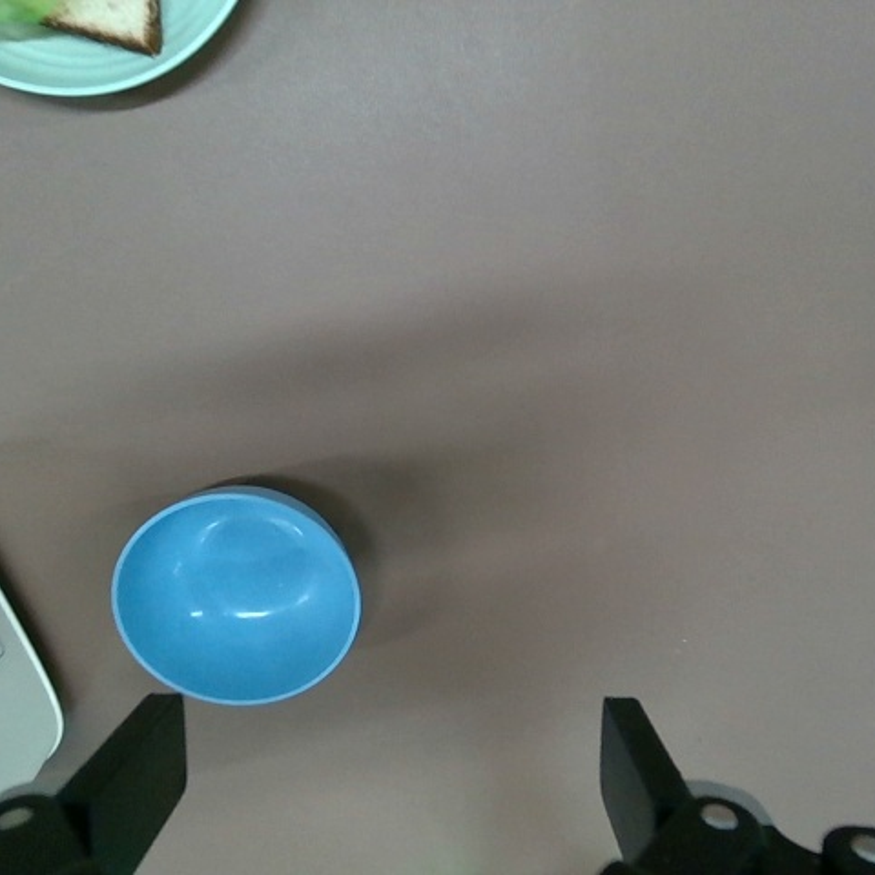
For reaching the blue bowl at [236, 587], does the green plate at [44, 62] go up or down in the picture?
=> Down
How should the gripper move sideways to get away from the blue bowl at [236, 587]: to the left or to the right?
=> Right
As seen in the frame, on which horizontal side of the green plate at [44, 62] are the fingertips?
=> Right
